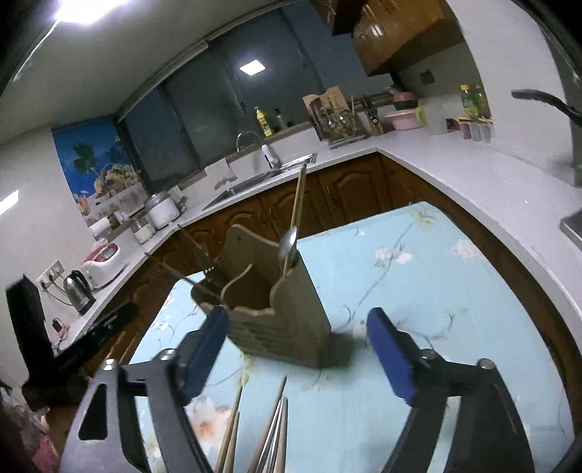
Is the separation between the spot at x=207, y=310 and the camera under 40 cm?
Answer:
Yes
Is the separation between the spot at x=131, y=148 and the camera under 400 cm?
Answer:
Yes
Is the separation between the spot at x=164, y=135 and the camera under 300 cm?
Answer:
Yes
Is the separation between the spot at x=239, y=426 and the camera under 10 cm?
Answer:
No
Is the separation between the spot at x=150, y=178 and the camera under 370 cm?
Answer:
Yes
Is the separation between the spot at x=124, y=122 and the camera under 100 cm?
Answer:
No
